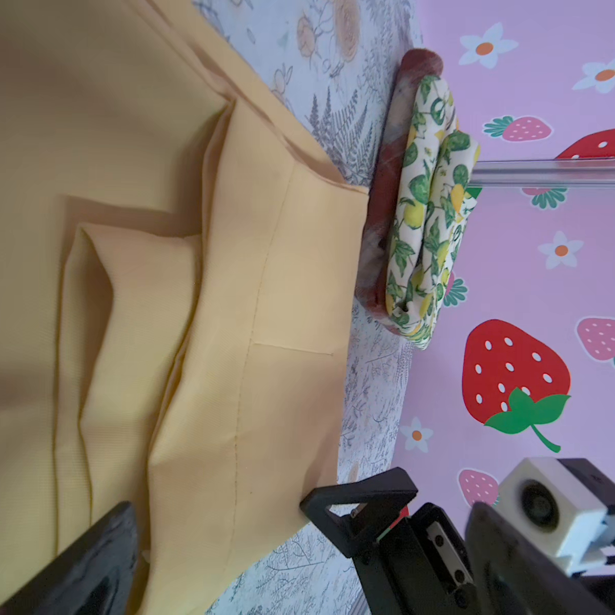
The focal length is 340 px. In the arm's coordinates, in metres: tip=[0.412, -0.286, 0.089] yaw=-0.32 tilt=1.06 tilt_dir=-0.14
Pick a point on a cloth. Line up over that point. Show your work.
Cloth: pixel (422, 62)
Where the gripper would land: (164, 457)
Gap right in the picture: about 0.279 m
Gap up in the picture: about 0.186 m
Picture right, in the arm's axes = (cos(yaw), sin(yaw)) = (cos(-0.32), sin(-0.32)) = (0.949, -0.315)
Picture up, in the arm's axes = (-sin(yaw), cos(yaw)) = (0.315, 0.949)
Move = gap right * picture right + gap up * picture up = 0.279 * (0.949, -0.315) + 0.186 * (0.315, 0.949) = (0.323, 0.089) m
Goal = tip + move = (0.412, -0.286) + (0.323, 0.089) = (0.735, -0.197) m
Distance to move = sqrt(0.323^2 + 0.089^2) = 0.335 m
Already lined up (within 0.02 m)? 0.335 >= 0.02, so no
